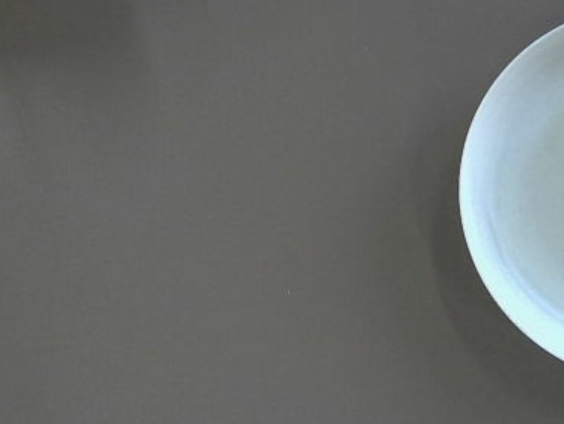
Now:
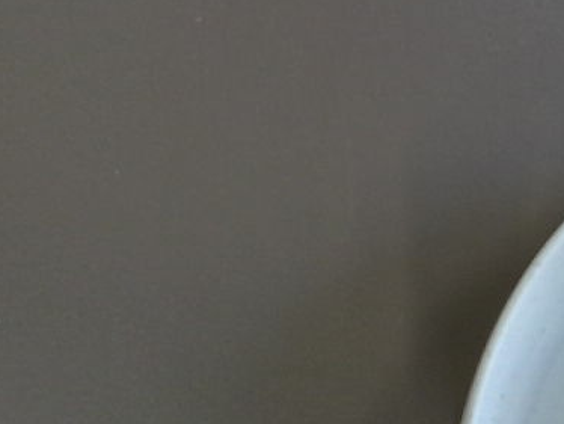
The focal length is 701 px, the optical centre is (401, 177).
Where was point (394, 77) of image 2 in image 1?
[437, 54]
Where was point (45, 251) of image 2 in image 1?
[321, 159]
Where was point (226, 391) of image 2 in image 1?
[405, 196]
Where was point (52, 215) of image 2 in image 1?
[320, 145]
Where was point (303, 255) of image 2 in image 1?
[420, 135]
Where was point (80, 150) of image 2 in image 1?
[323, 117]
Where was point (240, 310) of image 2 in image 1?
[401, 163]
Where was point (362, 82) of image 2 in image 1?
[425, 60]
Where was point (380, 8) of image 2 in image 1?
[424, 28]
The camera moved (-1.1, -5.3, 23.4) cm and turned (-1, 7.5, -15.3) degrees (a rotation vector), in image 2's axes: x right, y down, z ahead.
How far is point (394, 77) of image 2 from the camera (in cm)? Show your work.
In image 1: (437, 54)
Lens distortion: small
With the camera's turn undone = (437, 54) rotated by (1, -7.5, 15.3) degrees = (379, 43)
Shift in y = 43 - 77 = -34 px
Pixels from centre = 43 - 177 = -134 px
Depth = (focal length · move down - pixels from centre · move ahead) / shift = (701 · (-5.3) - (-134) · 23.4) / (-34) = (-3715.3 - (-3135.6)) / (-34) = -579.7 / (-34) = 17.1 cm
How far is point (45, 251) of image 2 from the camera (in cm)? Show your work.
In image 1: (321, 159)
Lens distortion: small
With the camera's turn undone = (321, 159) rotated by (1, -7.5, 15.3) degrees = (237, 113)
Shift in x = 237 - 45 = 192 px
Pixels from centre = 237 - 401 = -164 px
Depth = (focal length · move right - pixels from centre · move ahead) / shift = (701 · (-1.1) - (-164) · 23.4) / 192 = (-771.1 - (-3837.6)) / 192 = 3066.5 / 192 = 16.0 cm
